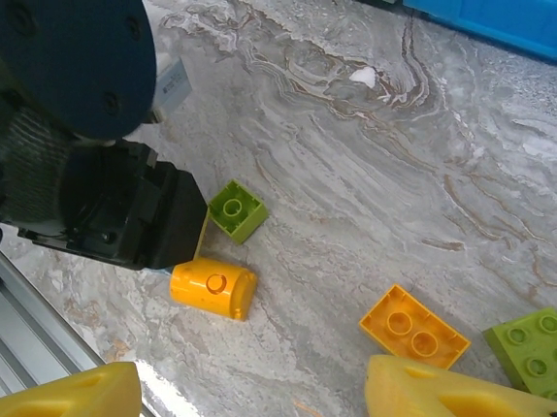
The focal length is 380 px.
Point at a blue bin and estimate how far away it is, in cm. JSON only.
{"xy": [521, 23], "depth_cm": 23.8}
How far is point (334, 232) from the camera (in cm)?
25.8
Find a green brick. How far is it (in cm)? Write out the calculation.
Pixel: (237, 210)
Edge pixels: (219, 192), (255, 229)
Size in the image = √((255 − 219)² + (229 − 192)²) = 52 px
Physical size ≈ 3.6 cm
Distance = focal length × physical size / size in the image = 380 × 3.6 / 52 = 26.3 cm
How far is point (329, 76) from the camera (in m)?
0.31
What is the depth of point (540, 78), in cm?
26.0
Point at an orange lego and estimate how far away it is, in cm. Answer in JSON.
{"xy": [407, 330], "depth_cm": 20.6}
